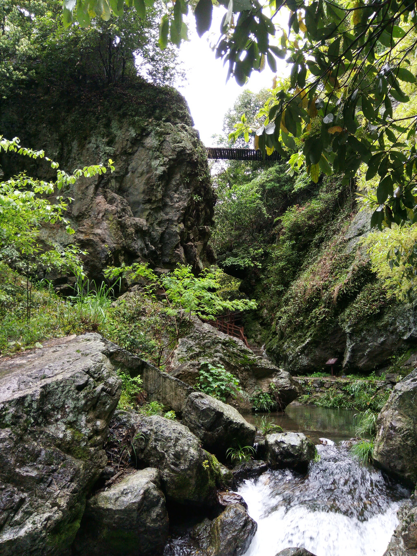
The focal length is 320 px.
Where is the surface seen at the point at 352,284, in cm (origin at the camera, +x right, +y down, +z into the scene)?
(485, 21, 1084)

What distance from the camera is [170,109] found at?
11.6 m

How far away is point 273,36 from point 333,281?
1126cm

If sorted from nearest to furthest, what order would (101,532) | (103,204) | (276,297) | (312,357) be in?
(101,532) < (103,204) < (312,357) < (276,297)

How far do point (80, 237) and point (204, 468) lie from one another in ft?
22.7

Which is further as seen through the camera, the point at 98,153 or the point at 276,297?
the point at 276,297

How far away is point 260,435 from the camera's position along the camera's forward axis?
5.19m

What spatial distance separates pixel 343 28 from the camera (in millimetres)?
1713

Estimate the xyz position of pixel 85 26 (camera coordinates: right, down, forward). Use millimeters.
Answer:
(-597, -1221, 1561)

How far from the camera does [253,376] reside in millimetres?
7418

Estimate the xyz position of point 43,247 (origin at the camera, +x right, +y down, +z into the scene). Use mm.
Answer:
(-4194, -765, 8156)

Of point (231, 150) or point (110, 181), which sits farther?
point (231, 150)

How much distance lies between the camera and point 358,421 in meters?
6.84

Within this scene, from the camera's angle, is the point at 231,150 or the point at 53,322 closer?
the point at 53,322

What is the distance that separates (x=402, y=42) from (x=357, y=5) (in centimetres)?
360

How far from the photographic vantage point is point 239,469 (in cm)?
421

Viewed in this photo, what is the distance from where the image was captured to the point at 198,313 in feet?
21.7

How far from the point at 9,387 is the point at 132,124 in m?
10.1

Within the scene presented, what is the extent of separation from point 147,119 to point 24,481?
11.1 metres

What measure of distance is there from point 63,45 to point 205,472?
12399mm

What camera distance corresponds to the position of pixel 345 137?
5.67ft

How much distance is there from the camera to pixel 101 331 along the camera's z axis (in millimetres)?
5000

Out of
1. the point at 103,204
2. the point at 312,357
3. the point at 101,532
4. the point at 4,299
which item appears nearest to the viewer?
the point at 101,532
